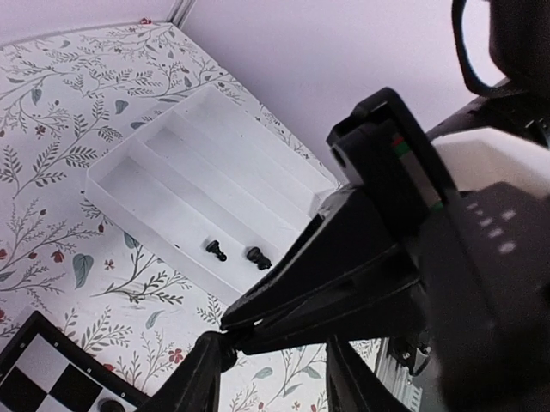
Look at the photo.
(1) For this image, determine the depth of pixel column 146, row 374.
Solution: Maybe 0.203 meters.
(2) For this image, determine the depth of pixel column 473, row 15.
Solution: Maybe 0.351 meters.
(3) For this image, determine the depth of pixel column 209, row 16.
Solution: Maybe 0.556 meters.
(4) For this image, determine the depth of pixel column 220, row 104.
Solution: Maybe 0.438 meters.
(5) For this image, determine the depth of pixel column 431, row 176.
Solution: Maybe 0.084 meters.
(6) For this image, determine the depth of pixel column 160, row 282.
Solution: Maybe 0.258 meters.
